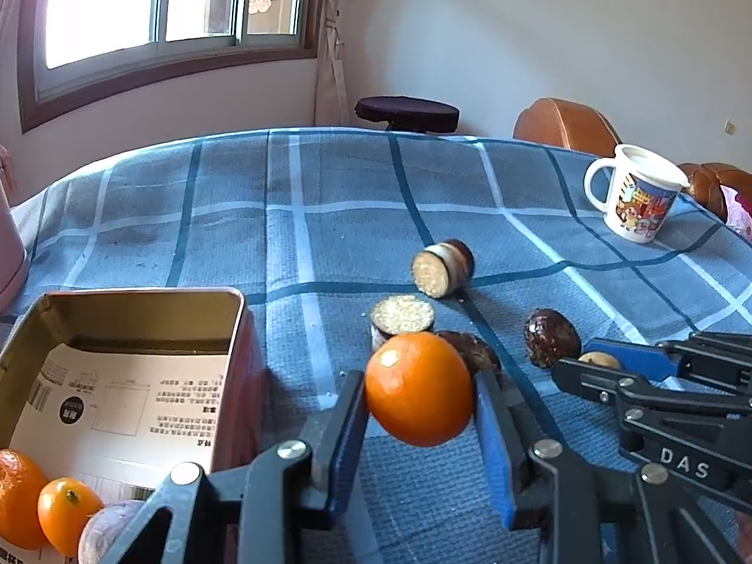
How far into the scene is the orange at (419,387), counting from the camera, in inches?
4.0 in
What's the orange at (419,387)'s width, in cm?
3.3 cm
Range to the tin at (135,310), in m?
0.149 m
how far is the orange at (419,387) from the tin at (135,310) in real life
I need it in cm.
15.9 cm
